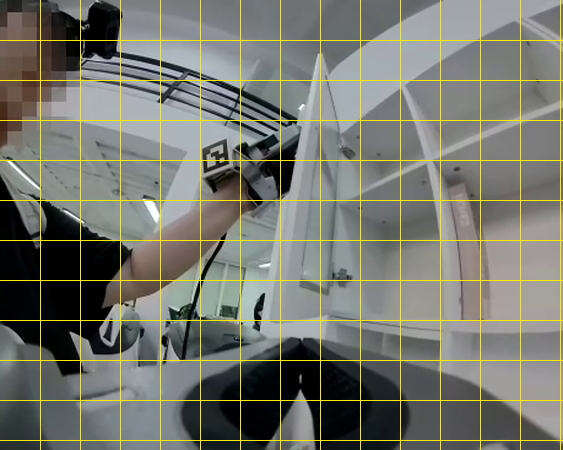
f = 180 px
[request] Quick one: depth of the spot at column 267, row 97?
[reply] approx. 3.484 meters
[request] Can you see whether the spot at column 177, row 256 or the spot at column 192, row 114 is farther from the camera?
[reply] the spot at column 192, row 114
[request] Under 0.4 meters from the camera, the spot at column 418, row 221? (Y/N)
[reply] N
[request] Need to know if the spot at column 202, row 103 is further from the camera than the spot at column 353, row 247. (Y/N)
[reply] Y
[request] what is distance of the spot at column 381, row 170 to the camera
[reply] approx. 0.721 meters
